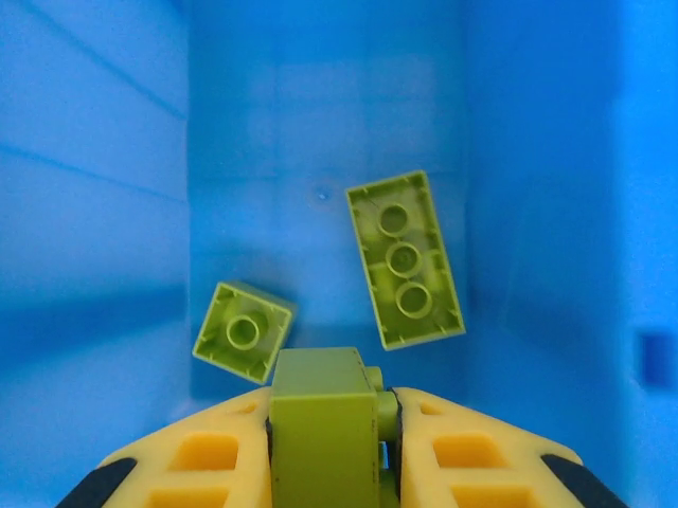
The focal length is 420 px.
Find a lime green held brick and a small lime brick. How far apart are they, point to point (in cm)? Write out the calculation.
Lime green held brick: at (320, 397), depth ≈ 7.2 cm
Small lime brick: at (245, 331), depth ≈ 16.8 cm
Difference in the image plane ≈ 3.4 cm
Depth difference = 16.8 − 7.2 = 9.6 cm
Distance = √(difference in the image plane² + depth difference²) = √(3.4² + 9.6²) = 10.2 cm
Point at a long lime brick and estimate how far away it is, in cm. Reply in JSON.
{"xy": [405, 259], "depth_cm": 16.3}
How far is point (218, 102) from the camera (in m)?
0.190
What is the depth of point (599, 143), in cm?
8.0
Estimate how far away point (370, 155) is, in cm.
18.4
